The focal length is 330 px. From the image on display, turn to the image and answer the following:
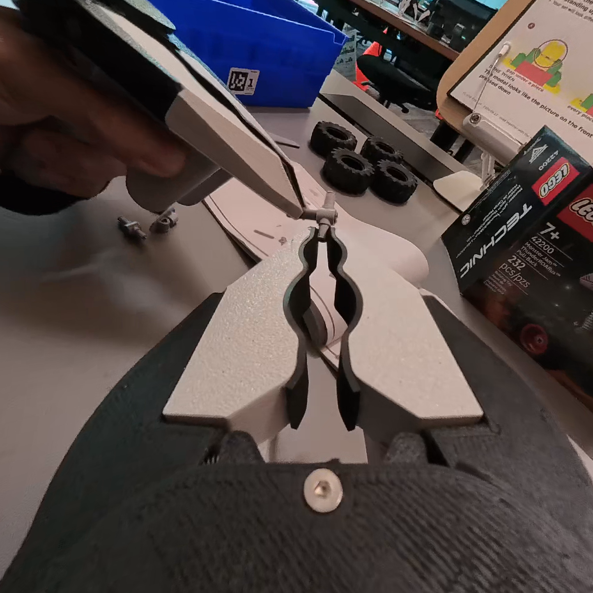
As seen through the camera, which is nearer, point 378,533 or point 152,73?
point 378,533

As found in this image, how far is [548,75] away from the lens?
30.2 cm

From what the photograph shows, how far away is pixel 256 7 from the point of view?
1.537 feet

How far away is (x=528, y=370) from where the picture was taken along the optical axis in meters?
0.265

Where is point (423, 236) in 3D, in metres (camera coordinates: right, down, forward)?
(0.141, -0.069, 0.344)

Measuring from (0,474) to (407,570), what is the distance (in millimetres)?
155

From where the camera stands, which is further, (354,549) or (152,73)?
(152,73)

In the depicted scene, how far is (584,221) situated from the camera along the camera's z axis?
211 millimetres

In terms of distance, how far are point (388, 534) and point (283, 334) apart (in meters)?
0.045

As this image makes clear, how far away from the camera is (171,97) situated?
115mm

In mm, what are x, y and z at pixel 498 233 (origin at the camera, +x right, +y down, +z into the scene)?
(179, -58, 271)

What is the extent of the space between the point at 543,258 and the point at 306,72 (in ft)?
1.162

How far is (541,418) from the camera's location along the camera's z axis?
0.063 m

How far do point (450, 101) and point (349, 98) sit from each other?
254 millimetres

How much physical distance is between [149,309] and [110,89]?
0.364ft

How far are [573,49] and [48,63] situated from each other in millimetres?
447

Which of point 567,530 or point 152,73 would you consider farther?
point 152,73

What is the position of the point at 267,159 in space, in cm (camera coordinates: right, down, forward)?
(-1.1, -5.8, 13.3)

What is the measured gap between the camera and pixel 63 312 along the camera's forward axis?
0.179 metres

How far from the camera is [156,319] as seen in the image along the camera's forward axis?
0.633 feet

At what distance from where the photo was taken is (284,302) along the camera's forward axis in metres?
0.093
